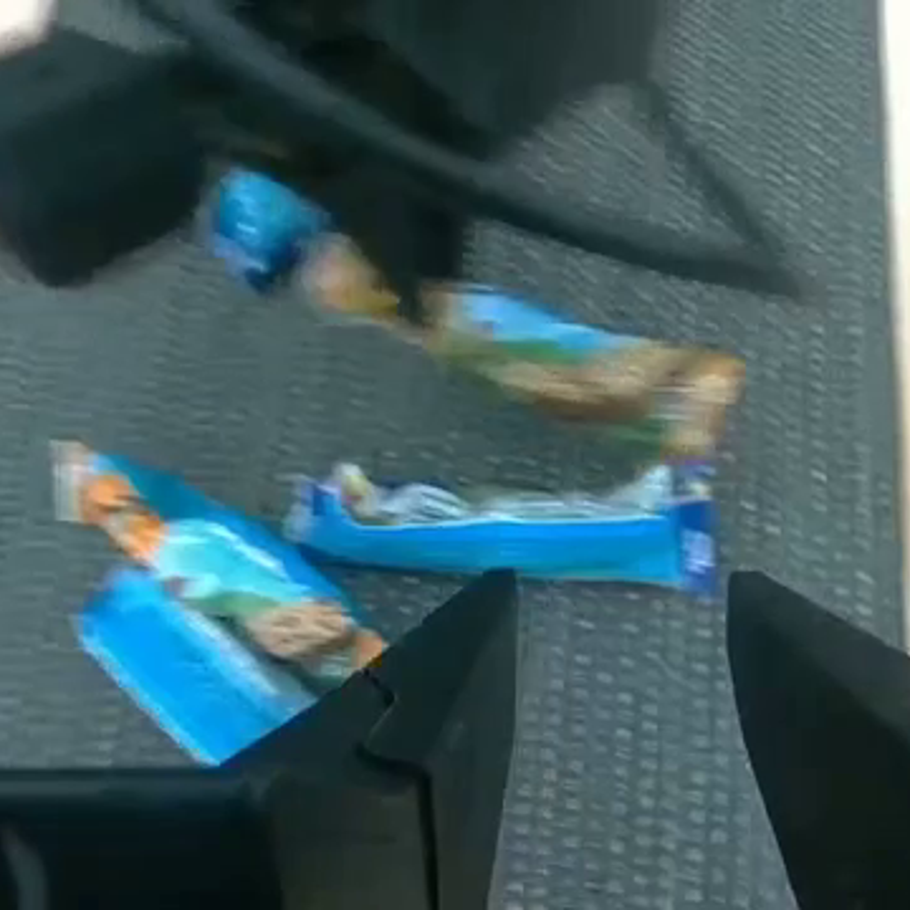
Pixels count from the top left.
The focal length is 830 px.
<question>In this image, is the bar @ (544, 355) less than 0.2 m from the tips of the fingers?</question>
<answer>Yes</answer>
